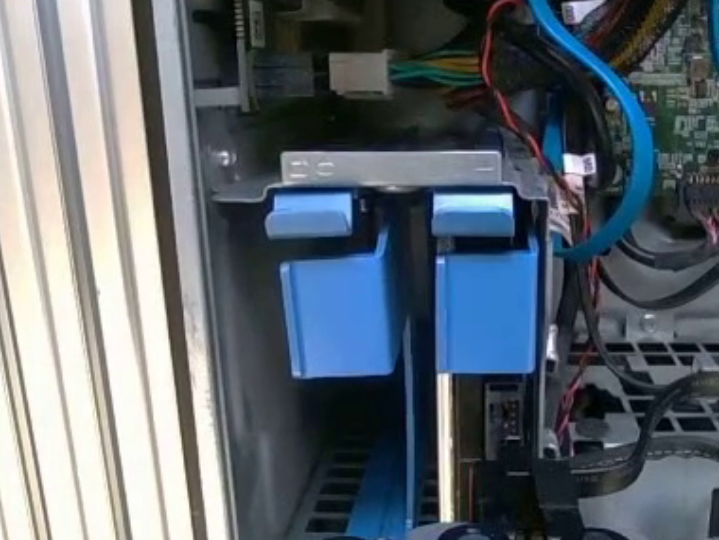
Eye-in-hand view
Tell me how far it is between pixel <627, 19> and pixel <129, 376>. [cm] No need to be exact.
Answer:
The distance is about 26 cm.
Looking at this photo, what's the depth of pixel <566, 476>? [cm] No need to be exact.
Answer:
Looks like 15 cm.
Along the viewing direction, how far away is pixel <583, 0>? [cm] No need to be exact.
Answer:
It's roughly 23 cm from the lens.
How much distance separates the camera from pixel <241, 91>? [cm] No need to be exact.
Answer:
About 16 cm.
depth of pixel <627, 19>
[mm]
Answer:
Estimated at 207 mm.
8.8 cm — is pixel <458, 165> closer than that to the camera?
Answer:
Nope
